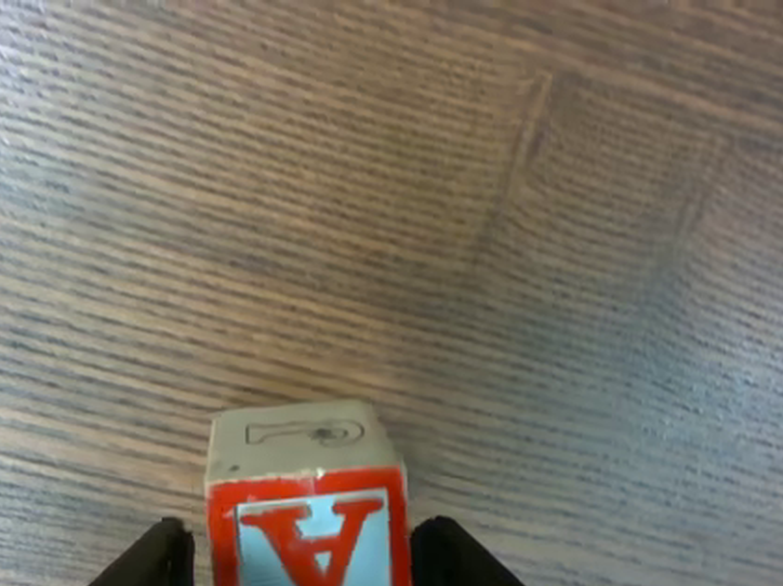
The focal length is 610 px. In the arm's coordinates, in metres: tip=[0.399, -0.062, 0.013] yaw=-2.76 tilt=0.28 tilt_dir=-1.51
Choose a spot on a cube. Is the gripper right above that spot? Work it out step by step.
Cube: at (311, 570)
Where the gripper would land: (306, 550)
Gap right in the image: about -0.001 m
Gap up in the image: about 0.004 m
Image right, in the arm's axes = (cos(yaw), sin(yaw)) = (cos(-2.76), sin(-2.76)) = (-0.928, -0.372)
Image up, in the arm's axes = (-sin(yaw), cos(yaw)) = (0.372, -0.928)
Move = gap right * image right + gap up * image up = -0.001 * (-0.928, -0.372) + 0.004 * (0.372, -0.928) = (0.002, -0.003) m
Target = tip + move = (0.399, -0.062) + (0.002, -0.003) = (0.401, -0.065) m
Distance to move = sqrt(0.002^2 + (-0.003)^2) = 0.004 m
Lined up (within 0.02 m)? 0.004 < 0.02, so yes
